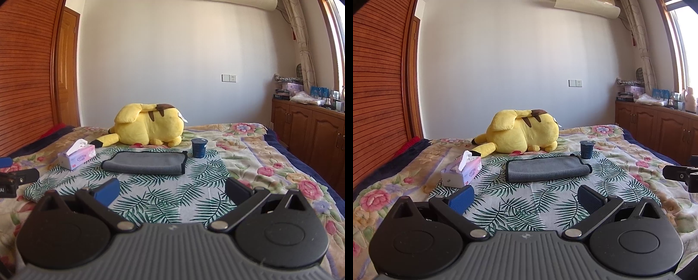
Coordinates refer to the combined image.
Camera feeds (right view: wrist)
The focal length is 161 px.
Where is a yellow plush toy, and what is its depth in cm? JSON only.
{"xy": [521, 134], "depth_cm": 83.1}
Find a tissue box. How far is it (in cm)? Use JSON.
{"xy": [463, 171], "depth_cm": 47.7}
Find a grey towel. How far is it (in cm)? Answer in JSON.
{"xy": [547, 169], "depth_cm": 57.9}
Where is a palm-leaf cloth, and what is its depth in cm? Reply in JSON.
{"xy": [525, 200], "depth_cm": 42.1}
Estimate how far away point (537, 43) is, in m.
1.588
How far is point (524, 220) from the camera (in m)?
0.344
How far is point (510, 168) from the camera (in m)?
0.601
